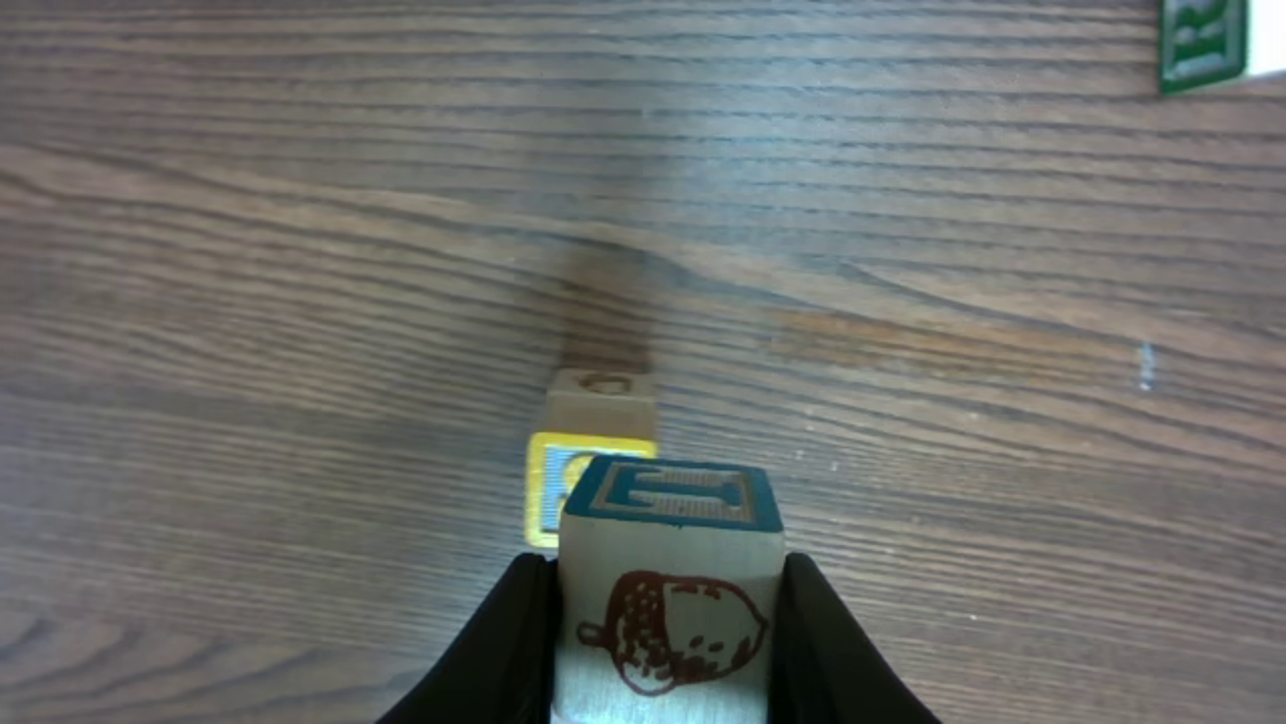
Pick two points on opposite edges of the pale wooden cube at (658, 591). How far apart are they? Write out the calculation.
Physical span ≈ 2.8 cm
Edges: (561, 588), (774, 596)
Span in the image = √((774 − 561)² + (596 − 588)²) = 213 px
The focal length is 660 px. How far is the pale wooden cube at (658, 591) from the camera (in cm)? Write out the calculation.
Distance = focal length × physical span ÷ span in the image = 660 × 2.8 ÷ 213 = 8.7 cm
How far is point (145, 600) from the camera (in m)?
0.23
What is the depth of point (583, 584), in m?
0.09
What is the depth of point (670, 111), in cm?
19.6
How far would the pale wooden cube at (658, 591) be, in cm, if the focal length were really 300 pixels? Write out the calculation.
Distance = focal length × physical span ÷ span in the image = 300 × 2.8 ÷ 213 = 3.9 cm
